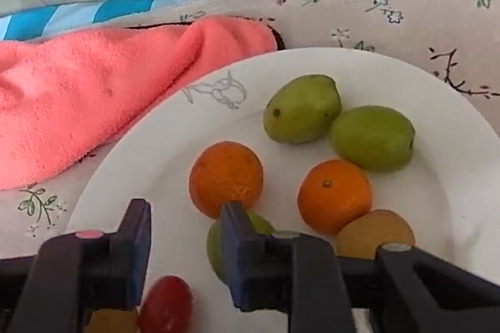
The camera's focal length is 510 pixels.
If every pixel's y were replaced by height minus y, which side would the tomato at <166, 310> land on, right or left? Left.
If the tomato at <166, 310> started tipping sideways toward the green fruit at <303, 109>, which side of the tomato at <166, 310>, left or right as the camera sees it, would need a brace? Right.
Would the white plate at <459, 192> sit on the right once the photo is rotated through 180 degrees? No.
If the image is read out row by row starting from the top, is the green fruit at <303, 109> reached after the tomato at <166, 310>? No.
